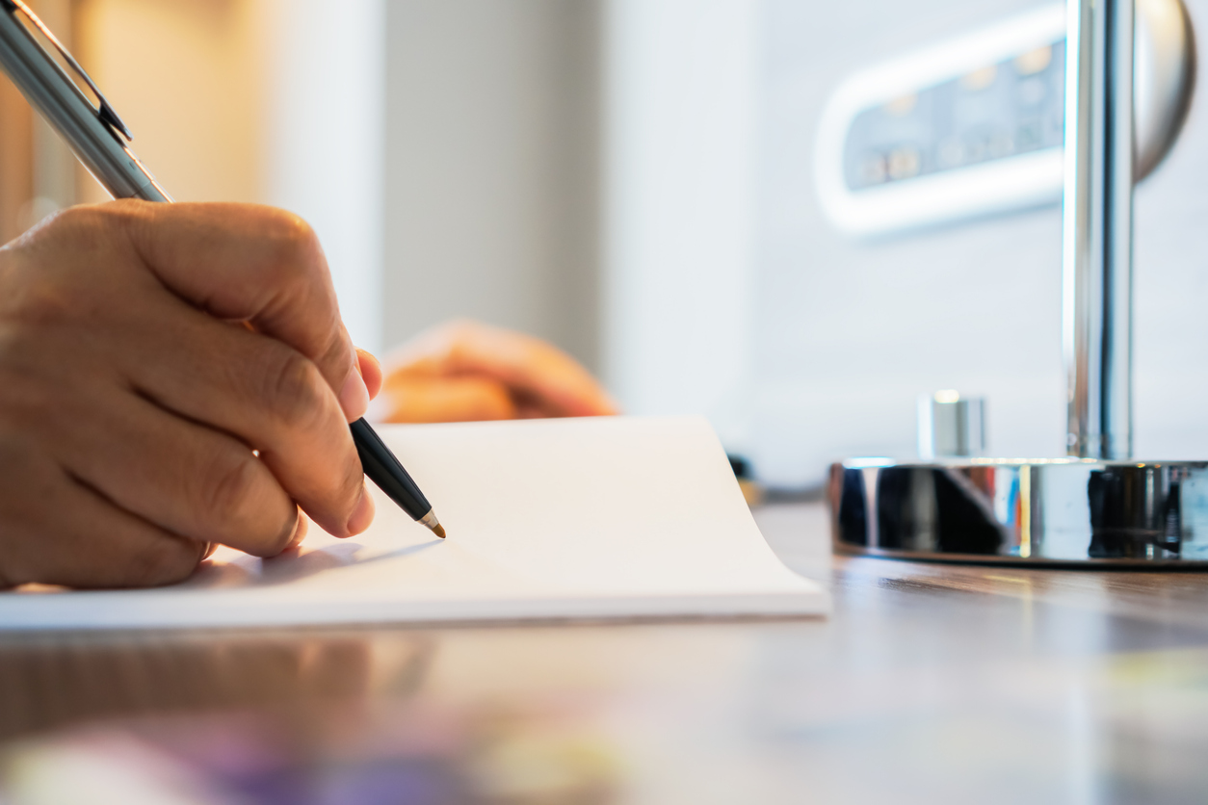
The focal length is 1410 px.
[INFO] depth reading for the pen barrel at (388, 471): 35 cm
